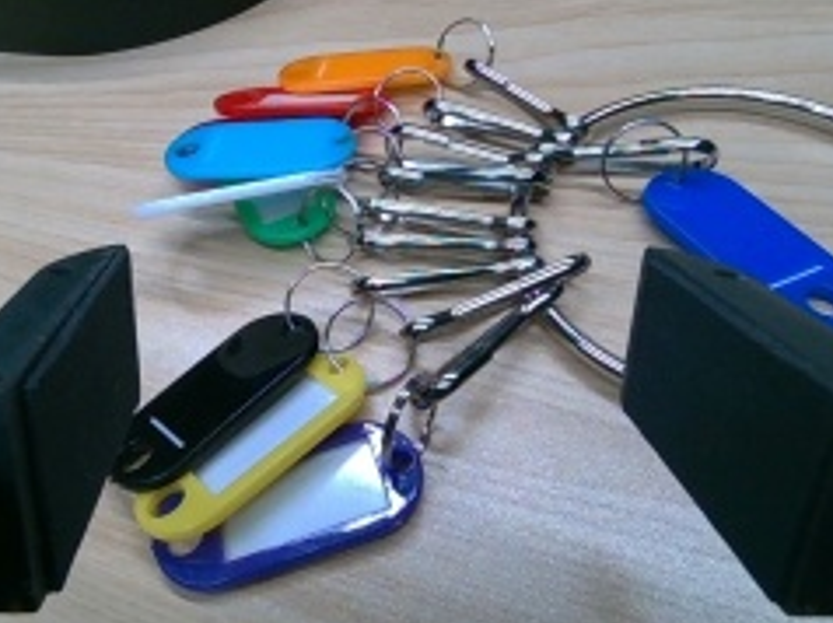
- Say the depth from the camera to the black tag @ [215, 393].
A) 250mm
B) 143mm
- B
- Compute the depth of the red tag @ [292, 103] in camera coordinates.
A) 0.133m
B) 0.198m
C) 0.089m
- B
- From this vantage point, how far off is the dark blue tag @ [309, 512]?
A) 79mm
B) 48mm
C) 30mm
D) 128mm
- D
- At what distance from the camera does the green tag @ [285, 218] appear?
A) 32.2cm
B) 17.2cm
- B
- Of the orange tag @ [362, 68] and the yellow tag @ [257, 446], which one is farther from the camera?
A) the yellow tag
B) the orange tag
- B
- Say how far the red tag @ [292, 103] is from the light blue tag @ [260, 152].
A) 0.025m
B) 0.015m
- A
